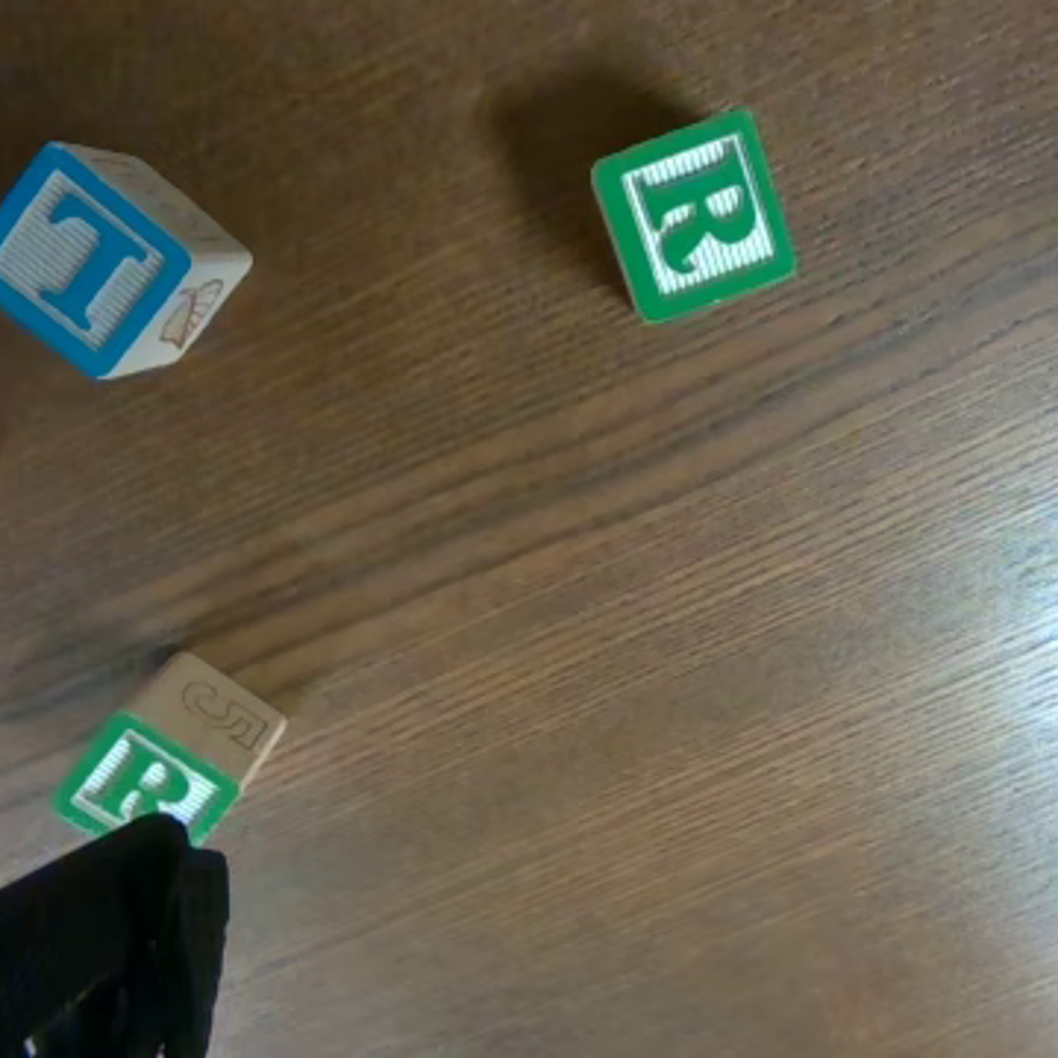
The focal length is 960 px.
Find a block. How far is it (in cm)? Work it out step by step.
Position in the image: (101, 260)
Edge pixels: (47, 340), (165, 182)
Apparent span = √((165 - 47)² + (340 - 182)²) = 197 px
Physical span ≈ 3.7 cm
Distance = focal length × physical span / apparent span = 960 × 3.7 / 197 = 18.0 cm
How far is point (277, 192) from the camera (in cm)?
19.5
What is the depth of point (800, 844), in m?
0.25
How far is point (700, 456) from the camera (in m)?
0.22
